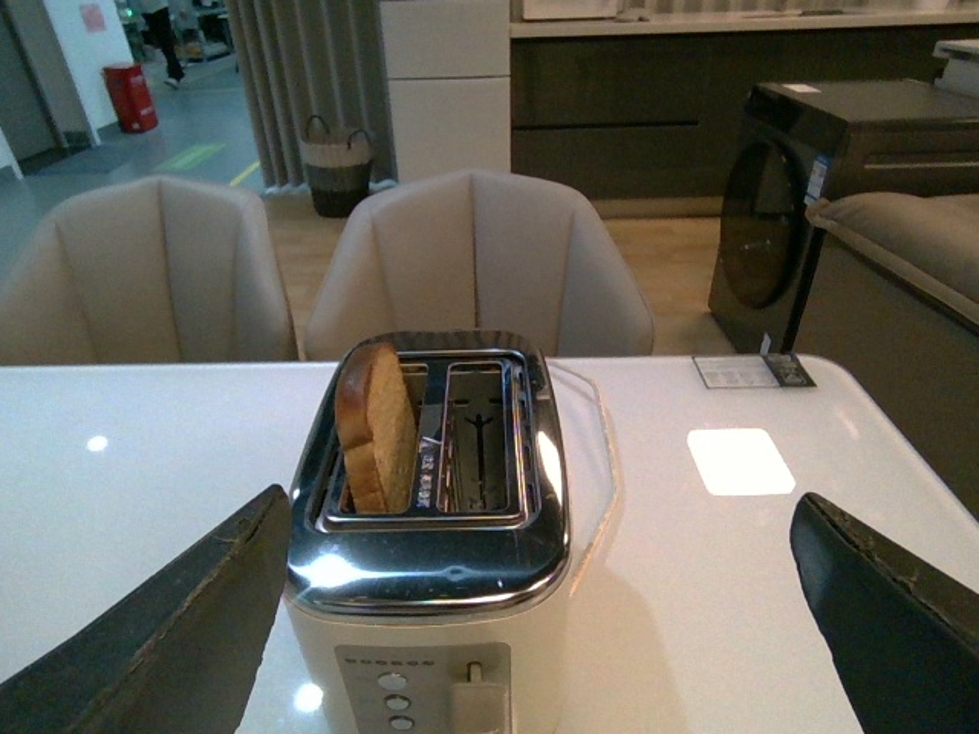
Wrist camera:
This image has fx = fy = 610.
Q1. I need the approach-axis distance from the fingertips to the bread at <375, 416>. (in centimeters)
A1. Estimated 20.9 centimeters.

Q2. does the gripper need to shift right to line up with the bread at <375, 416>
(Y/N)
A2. N

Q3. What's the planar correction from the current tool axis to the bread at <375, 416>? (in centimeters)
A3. Shift 7.3 centimeters left and 12.3 centimeters down.

